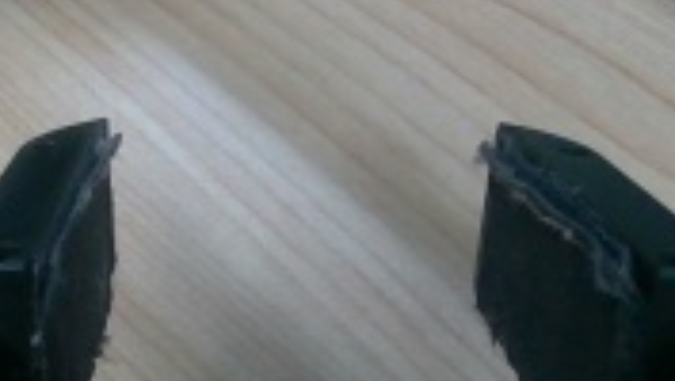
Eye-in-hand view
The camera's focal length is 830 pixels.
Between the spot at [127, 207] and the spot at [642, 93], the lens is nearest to the spot at [127, 207].
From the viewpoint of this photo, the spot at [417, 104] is 6.6 inches away.
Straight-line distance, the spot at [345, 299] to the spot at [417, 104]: 1.7 inches.
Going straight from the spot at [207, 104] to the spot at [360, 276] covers 1.8 inches.
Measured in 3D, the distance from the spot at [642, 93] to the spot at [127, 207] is 4.1 inches.
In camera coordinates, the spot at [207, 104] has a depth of 6.3 inches.
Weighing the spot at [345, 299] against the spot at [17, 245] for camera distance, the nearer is the spot at [17, 245].
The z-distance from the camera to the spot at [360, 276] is 5.9 inches.
